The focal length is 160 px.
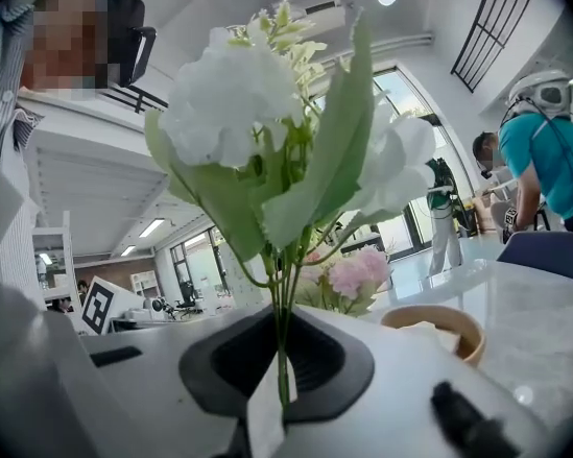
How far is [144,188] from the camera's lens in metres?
2.142

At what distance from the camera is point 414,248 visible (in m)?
2.789

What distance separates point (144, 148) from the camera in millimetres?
1291

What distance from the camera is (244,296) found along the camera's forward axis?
341.8cm

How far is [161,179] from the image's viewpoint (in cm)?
213.2

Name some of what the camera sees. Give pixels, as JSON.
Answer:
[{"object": "teal shirt", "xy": [544, 159]}, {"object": "wooden bowl", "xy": [436, 327]}]

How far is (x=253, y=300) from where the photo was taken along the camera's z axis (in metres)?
3.343
